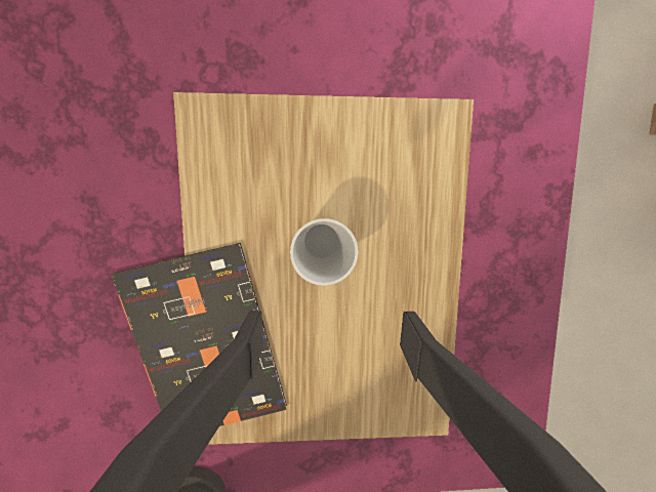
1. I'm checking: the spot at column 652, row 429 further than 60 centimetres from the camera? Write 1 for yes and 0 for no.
1
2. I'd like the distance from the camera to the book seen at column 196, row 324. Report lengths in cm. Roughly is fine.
42 centimetres.
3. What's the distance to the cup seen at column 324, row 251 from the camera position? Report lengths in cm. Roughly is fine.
The depth is 42 centimetres.
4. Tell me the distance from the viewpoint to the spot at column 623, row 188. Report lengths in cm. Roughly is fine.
The camera is 130 centimetres from the spot at column 623, row 188.
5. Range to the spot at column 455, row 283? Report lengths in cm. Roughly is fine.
Depth: 44 centimetres.
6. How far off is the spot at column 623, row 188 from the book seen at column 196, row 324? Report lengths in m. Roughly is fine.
It's about 1.70 metres.
